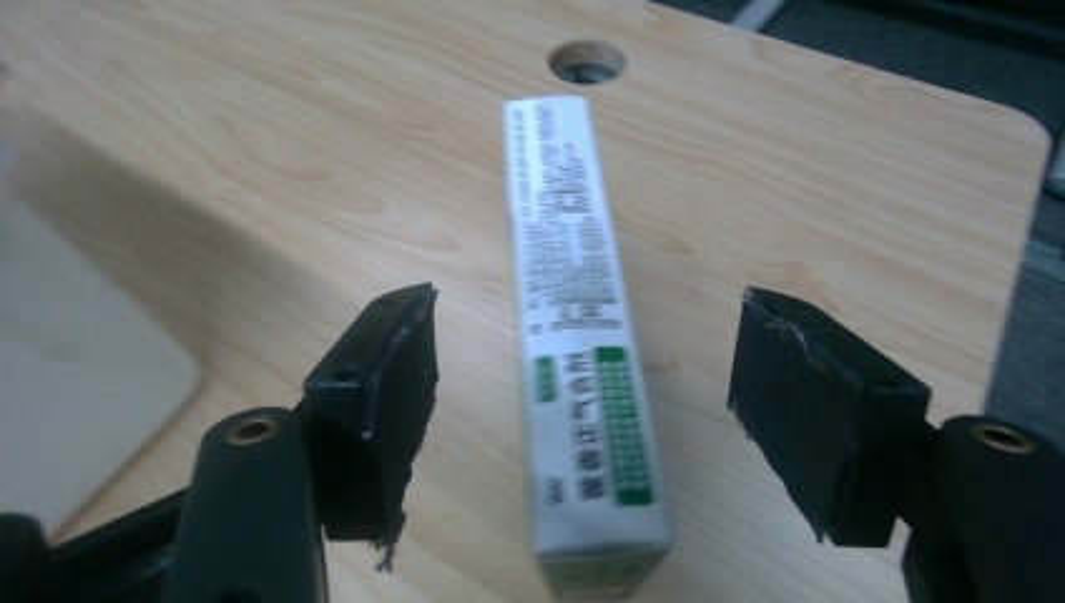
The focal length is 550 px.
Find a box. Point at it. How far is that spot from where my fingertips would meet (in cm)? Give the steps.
Where the fingertips would meet: at (574, 332), depth ≈ 11.2 cm
Box: at (601, 513), depth ≈ 10.9 cm
Ahead = object depth - fingertip depth = 10.9 - 11.2 = -0.3 cm
Right of the fingertips ≈ 0.5 cm
Down from the fingertips ≈ 3.6 cm
Total distance = sqrt(ahead^2 + right^2 + down^2) = sqrt((-0.3)^2 + 0.5^2 + 3.6^2) = 3.6 cm
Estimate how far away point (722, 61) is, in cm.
34.5
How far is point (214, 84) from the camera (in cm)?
35.2
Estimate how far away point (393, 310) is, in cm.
9.1
